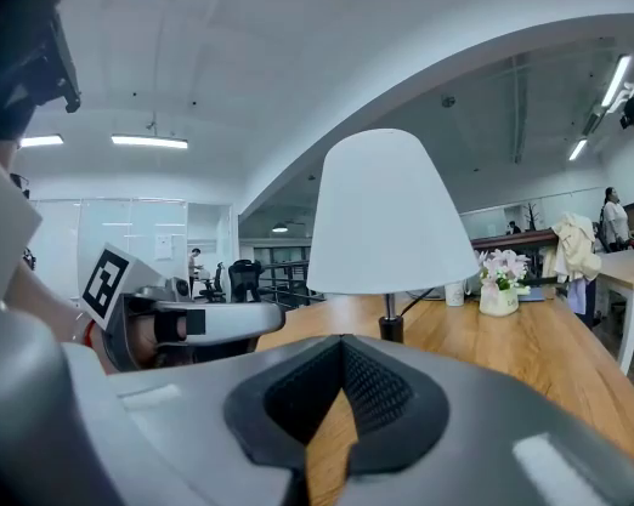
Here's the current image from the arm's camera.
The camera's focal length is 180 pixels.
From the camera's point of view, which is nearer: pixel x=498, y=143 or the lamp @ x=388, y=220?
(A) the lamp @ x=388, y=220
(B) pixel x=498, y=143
(A)

